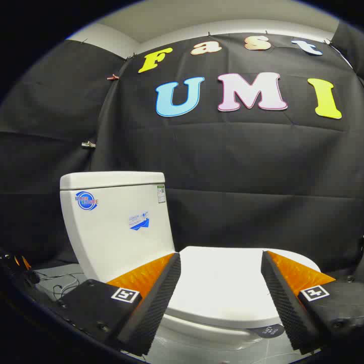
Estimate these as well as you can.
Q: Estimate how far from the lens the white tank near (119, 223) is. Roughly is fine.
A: approximately 0.37 m
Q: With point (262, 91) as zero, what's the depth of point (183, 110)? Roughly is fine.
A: approximately 0.18 m
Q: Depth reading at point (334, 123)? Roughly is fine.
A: approximately 0.51 m
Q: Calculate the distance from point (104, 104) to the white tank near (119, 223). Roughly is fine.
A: approximately 1.09 m
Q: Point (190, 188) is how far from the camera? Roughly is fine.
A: approximately 0.81 m
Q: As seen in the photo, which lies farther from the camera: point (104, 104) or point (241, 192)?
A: point (104, 104)
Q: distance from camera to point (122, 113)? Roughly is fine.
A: approximately 1.00 m
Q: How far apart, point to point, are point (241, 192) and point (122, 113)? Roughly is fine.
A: approximately 0.96 m
